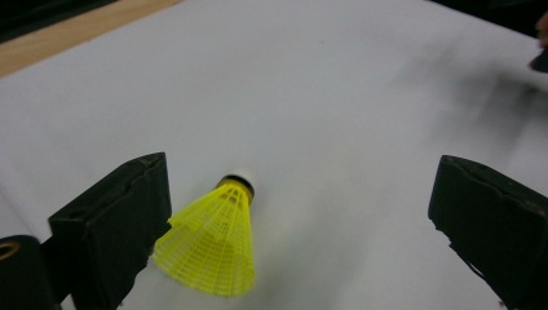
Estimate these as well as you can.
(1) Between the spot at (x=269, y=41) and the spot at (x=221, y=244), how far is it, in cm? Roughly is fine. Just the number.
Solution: 25
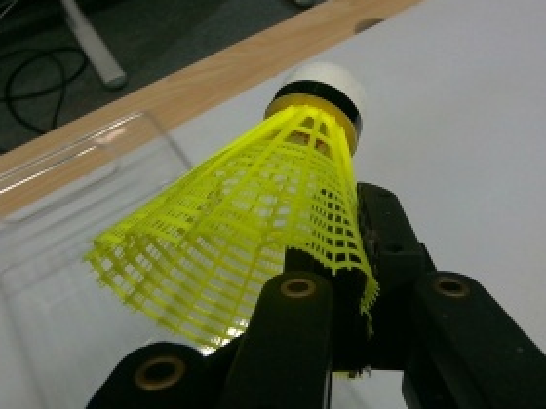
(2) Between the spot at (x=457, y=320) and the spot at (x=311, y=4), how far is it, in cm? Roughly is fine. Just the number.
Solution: 167
